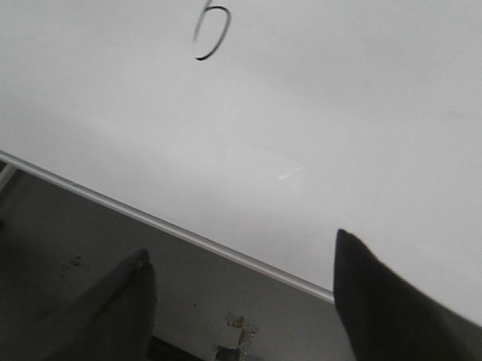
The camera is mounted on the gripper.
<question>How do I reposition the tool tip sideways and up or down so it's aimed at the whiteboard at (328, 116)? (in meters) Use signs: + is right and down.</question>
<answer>(0.074, -0.003)</answer>
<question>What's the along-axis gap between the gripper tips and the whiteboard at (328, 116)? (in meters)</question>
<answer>0.224</answer>
